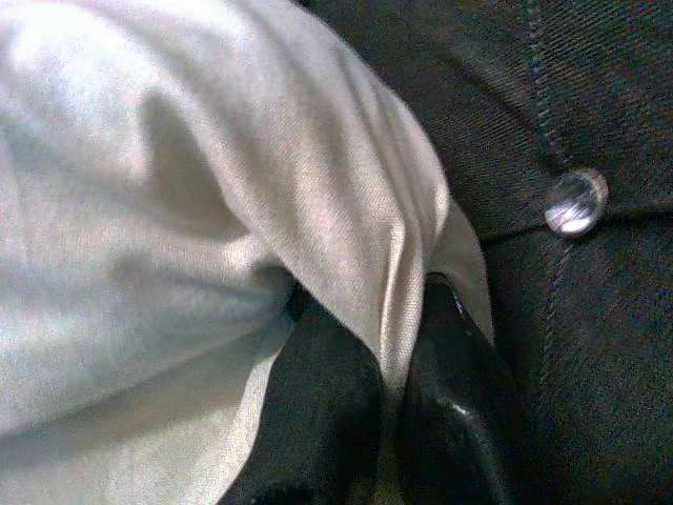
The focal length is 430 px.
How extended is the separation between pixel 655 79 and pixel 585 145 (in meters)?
0.018

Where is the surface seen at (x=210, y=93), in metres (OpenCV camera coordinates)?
(-0.019, -0.024, 0.066)

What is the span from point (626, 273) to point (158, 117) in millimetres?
103

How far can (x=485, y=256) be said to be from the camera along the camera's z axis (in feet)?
0.419

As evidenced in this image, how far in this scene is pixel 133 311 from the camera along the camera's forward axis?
7.1 cm

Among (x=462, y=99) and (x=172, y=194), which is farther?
(x=462, y=99)

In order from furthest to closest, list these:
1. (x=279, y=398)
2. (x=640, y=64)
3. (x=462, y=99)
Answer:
(x=462, y=99), (x=640, y=64), (x=279, y=398)

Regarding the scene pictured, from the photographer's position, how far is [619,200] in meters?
0.098

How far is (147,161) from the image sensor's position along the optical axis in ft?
0.215

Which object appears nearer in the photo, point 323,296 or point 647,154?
point 323,296

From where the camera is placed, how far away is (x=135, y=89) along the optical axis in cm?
6.6

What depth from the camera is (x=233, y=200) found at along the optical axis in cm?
6.4

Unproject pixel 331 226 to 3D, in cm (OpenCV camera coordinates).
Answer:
(-0.1, -0.3, 6.4)

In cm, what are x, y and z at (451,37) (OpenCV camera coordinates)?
(3.5, -6.4, 13.0)

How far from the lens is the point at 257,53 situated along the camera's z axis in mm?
71

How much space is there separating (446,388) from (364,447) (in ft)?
0.047

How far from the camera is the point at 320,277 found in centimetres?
6.4

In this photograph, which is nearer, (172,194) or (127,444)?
(172,194)

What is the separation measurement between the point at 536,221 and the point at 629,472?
0.207ft

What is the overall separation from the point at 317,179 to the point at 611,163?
7.4 cm

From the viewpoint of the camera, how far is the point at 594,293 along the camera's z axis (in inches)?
4.13

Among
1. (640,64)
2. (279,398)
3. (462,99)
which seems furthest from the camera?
(462,99)

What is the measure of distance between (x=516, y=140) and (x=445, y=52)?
0.130ft
